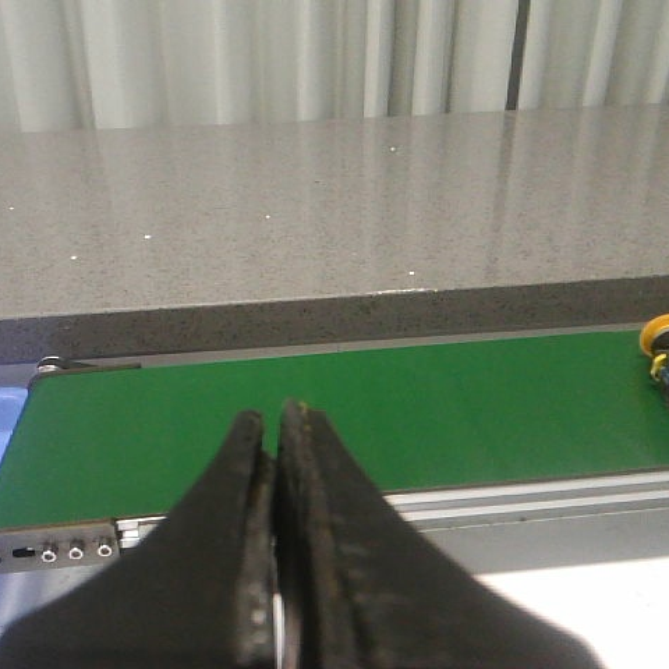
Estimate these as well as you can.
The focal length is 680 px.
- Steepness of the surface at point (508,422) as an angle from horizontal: 0 deg
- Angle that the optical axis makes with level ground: 30 deg
